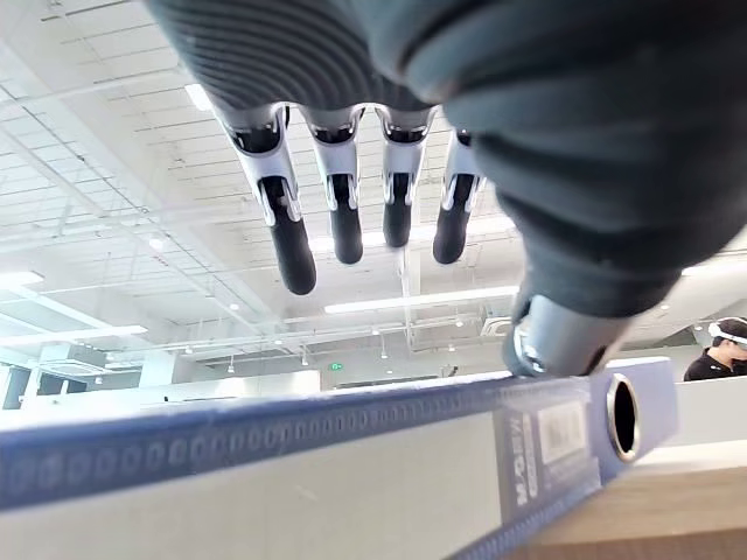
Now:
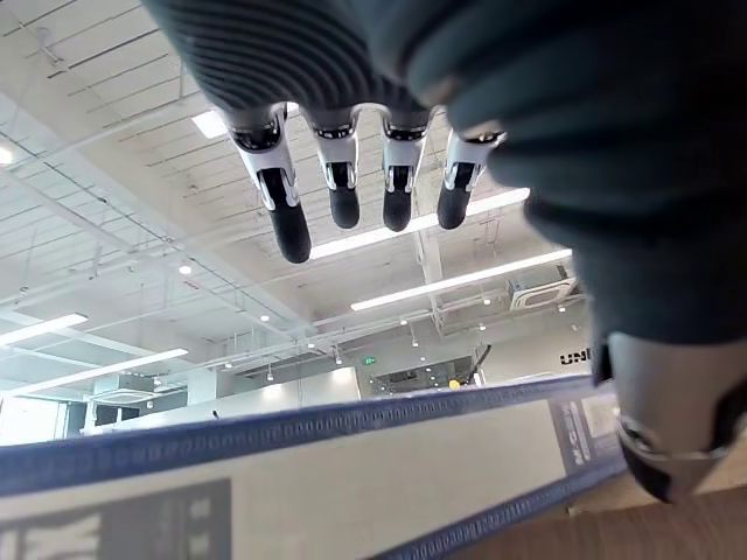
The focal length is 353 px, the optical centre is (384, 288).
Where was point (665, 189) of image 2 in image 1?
on the gripper
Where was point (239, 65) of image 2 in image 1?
on the gripper
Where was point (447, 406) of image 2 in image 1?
moved
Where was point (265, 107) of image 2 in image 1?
on the gripper
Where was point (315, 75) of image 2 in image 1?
on the gripper
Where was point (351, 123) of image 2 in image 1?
on the gripper
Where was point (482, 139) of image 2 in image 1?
hidden
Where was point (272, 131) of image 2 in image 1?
on the gripper
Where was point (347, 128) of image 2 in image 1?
on the gripper
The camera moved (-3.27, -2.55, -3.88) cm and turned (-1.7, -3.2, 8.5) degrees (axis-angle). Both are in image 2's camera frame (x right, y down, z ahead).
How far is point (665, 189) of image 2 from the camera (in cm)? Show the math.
Match in image 1: it moves with the camera, so can't triangulate
Estimated depth ≈ 4.5 cm
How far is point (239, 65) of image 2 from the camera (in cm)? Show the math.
Match in image 1: it moves with the camera, so can't triangulate
Estimated depth ≈ 6.2 cm
